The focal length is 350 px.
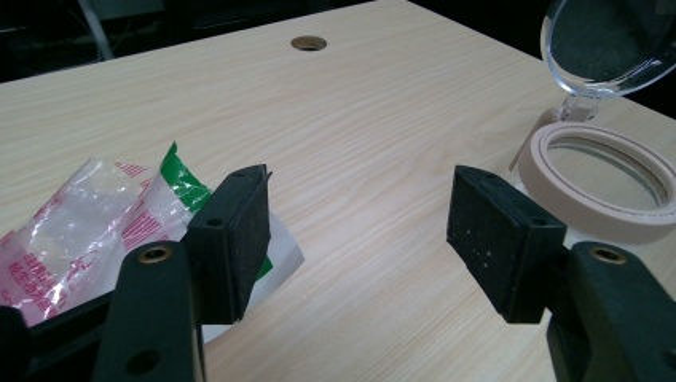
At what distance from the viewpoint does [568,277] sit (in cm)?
7.0

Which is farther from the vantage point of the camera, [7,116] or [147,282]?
[7,116]

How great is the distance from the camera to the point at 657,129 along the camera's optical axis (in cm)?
37.6

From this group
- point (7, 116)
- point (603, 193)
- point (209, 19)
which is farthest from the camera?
point (209, 19)

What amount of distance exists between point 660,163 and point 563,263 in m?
0.176

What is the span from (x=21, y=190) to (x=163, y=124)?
0.395ft

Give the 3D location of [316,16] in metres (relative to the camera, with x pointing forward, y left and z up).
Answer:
(0.538, 0.033, 0.273)

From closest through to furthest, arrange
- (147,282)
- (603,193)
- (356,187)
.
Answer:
(147,282)
(603,193)
(356,187)

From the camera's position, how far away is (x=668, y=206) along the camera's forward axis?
0.558ft

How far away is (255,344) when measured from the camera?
200 millimetres

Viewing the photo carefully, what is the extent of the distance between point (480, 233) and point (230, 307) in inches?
2.54

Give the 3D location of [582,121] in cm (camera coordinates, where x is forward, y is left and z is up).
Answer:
(21.4, -15.3, 4.3)

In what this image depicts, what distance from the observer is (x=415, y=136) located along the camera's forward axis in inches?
13.55

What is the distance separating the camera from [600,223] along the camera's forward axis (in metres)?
0.166

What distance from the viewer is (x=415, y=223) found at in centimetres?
26.8

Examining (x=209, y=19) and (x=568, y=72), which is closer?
(x=568, y=72)

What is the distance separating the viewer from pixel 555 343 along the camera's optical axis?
0.229 feet

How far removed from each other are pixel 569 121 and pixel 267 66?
332 mm

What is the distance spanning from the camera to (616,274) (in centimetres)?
6.3

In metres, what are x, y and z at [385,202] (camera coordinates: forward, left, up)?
(0.281, -0.038, -0.010)

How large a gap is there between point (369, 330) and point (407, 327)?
0.024 m

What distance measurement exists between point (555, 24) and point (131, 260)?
9.02 inches

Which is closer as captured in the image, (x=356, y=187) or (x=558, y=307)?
(x=558, y=307)
